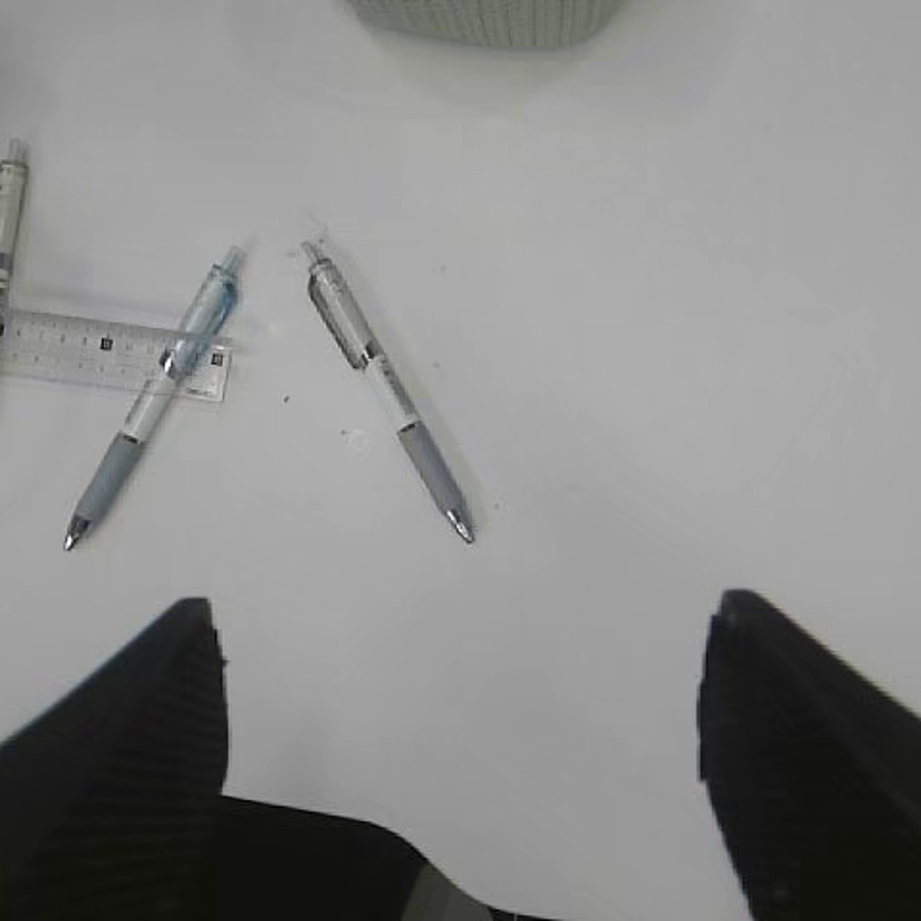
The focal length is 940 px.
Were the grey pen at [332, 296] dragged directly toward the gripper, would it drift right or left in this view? right
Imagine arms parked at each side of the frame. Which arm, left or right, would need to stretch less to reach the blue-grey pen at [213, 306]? left
